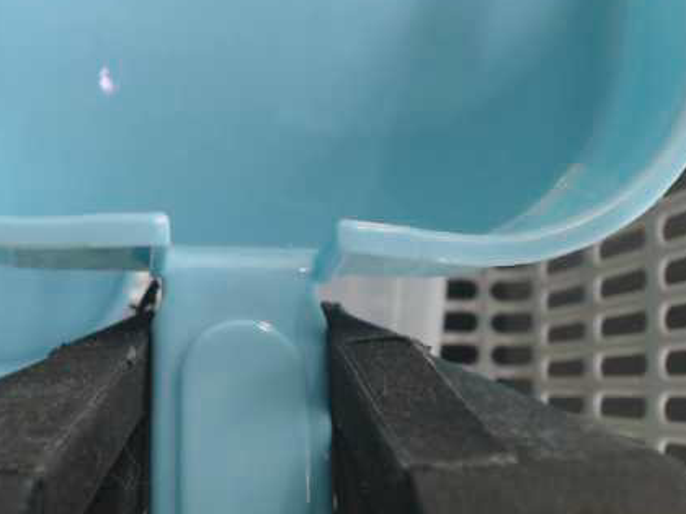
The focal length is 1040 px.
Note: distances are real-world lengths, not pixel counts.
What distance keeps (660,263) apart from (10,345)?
218mm

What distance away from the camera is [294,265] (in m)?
0.142

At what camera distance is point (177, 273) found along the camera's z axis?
0.458 feet

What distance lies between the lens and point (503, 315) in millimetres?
446

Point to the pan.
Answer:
[245,64]

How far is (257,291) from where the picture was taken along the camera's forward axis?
0.460 ft

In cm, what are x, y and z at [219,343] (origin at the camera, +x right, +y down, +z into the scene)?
(-1.6, 1.1, 13.7)

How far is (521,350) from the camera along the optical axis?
438 mm

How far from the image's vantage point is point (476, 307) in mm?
443

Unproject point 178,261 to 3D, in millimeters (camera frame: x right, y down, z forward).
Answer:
(-22, 1, 140)

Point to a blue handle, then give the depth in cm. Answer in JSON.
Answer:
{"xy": [244, 457], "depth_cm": 13.3}

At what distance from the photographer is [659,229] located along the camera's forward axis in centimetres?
36.4

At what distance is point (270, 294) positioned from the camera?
14.0 centimetres
